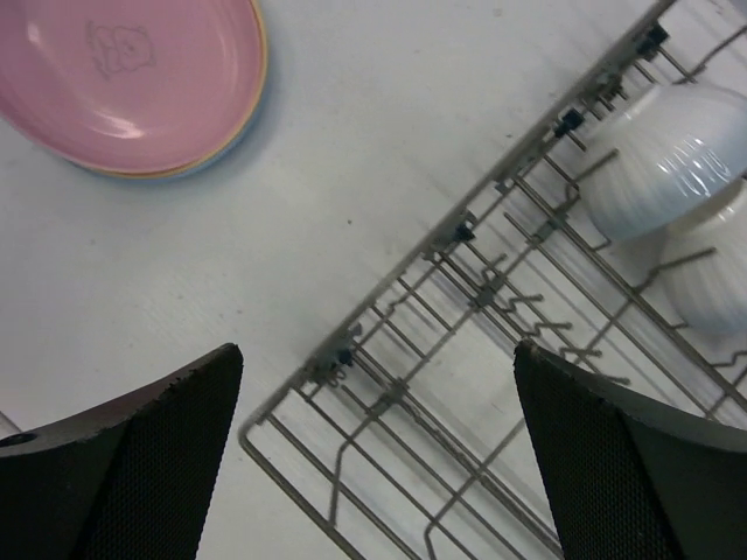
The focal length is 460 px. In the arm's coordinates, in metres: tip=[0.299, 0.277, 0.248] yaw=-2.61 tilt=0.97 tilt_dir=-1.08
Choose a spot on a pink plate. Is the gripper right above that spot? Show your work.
Pink plate: pixel (128, 86)
Going straight down, the gripper lands at: (365, 333)
Gap right in the image ≈ -0.195 m
Gap up in the image ≈ 0.201 m
Image right, in the arm's axes = (cos(yaw), sin(yaw)) = (cos(-2.61), sin(-2.61)) = (-0.862, -0.507)
Image up, in the arm's axes = (-sin(yaw), cos(yaw)) = (0.507, -0.862)
Move = gap right * image right + gap up * image up = -0.195 * (-0.862, -0.507) + 0.201 * (0.507, -0.862) = (0.270, -0.074) m
Target = tip + move = (0.299, 0.277) + (0.270, -0.074) = (0.569, 0.203) m
Length of the move = sqrt(0.270^2 + (-0.074)^2) = 0.280 m
Lined up (within 0.02 m)? 0.280 >= 0.02, so no
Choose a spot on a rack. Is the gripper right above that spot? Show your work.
Rack: pixel (392, 438)
Going straight down, the gripper lands at: (365, 333)
Gap right in the image ≈ 0.023 m
Gap up in the image ≈ -0.085 m
Image right, in the arm's axes = (cos(yaw), sin(yaw)) = (cos(-2.61), sin(-2.61)) = (-0.862, -0.507)
Image up, in the arm's axes = (-sin(yaw), cos(yaw)) = (0.507, -0.862)
Move = gap right * image right + gap up * image up = 0.023 * (-0.862, -0.507) + (-0.085) * (0.507, -0.862) = (-0.063, 0.062) m
Target = tip + move = (0.299, 0.277) + (-0.063, 0.062) = (0.236, 0.339) m
Length of the move = sqrt((-0.063)^2 + 0.062^2) = 0.088 m
Lined up (within 0.02 m)? 0.088 >= 0.02, so no
